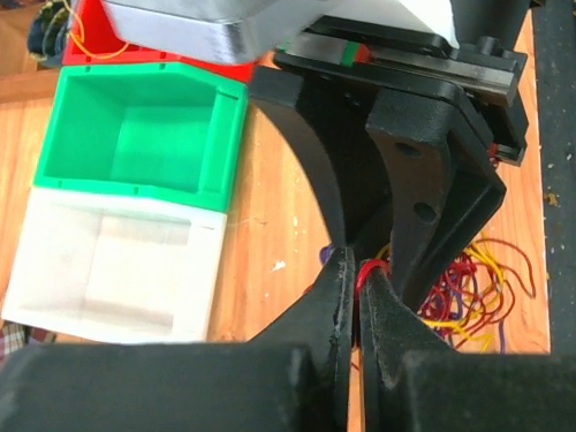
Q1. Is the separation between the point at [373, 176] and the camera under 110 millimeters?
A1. no

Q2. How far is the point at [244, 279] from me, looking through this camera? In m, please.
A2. ~0.469 meters

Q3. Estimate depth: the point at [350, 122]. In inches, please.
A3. ~6.4 inches

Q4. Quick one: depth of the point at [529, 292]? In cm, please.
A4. ~35.5 centimeters

